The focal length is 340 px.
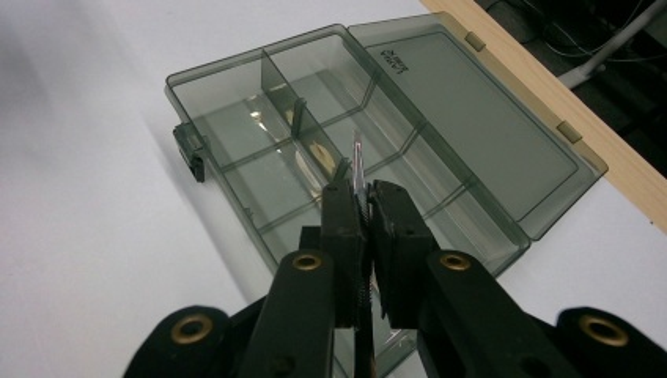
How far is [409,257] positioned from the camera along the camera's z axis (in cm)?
7.2

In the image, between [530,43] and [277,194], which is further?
[530,43]

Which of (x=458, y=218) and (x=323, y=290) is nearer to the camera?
(x=323, y=290)

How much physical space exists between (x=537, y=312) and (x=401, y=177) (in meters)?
0.124

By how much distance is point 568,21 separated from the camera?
5.064 ft

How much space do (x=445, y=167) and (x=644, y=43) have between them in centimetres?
171.1

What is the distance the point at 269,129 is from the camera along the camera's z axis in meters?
0.242

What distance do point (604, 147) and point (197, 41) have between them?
0.391 meters

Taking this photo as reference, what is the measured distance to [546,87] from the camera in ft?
1.184

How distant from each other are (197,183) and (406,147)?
5.67 inches

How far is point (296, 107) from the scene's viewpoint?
21.5cm

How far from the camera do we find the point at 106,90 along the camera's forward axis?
0.232 meters

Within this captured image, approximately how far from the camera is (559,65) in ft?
4.590

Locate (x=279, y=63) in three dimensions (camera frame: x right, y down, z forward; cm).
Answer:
(-3.8, -8.7, 24.0)

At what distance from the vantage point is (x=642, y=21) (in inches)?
45.57

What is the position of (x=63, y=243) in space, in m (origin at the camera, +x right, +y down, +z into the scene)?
(-0.147, 0.030, 0.185)

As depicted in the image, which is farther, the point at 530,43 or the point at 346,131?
the point at 530,43

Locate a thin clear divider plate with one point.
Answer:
(359, 158)
